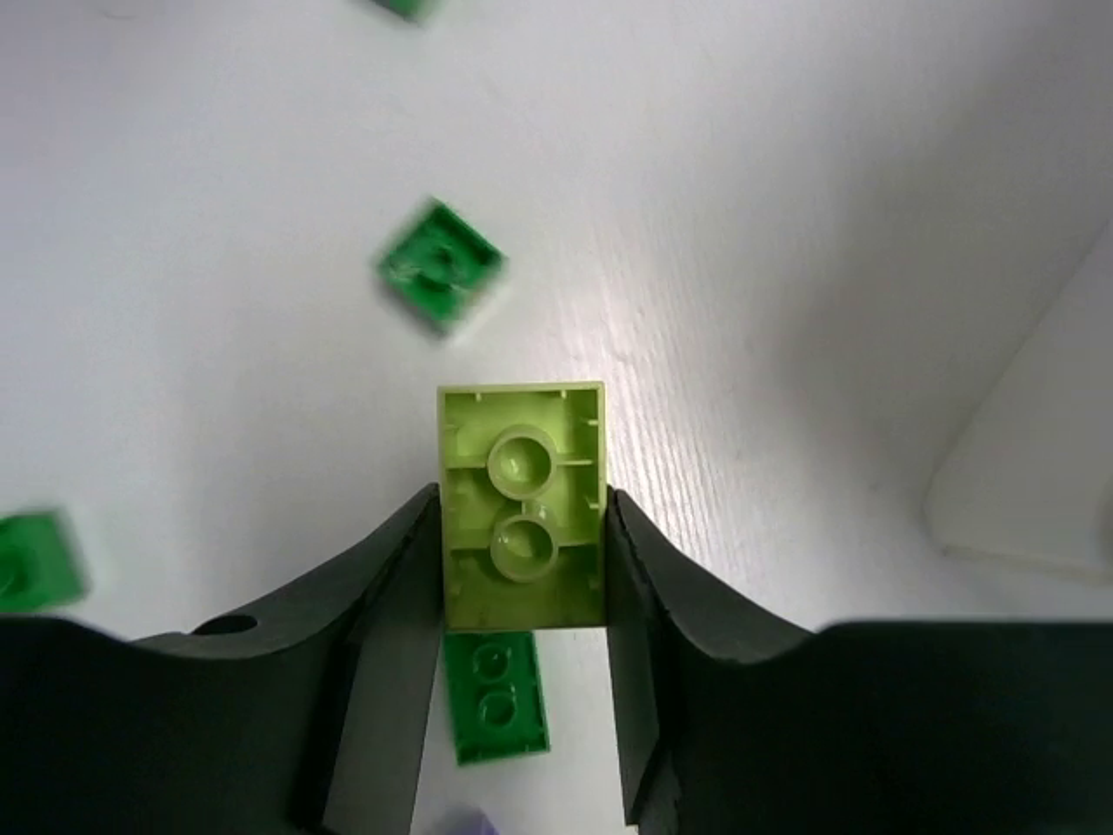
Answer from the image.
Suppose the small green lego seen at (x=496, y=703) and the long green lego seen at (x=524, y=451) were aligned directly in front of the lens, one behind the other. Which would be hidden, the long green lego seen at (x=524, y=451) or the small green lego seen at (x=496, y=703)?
the small green lego

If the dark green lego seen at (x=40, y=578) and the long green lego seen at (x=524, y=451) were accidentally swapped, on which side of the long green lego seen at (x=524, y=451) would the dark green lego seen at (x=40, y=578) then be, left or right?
right

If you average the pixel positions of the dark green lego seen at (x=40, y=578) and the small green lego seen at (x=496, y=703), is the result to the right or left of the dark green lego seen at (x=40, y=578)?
right

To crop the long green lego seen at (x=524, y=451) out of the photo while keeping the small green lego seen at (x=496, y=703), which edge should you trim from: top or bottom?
top

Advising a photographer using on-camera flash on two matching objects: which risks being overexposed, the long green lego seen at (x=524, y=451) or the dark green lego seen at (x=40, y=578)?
the long green lego

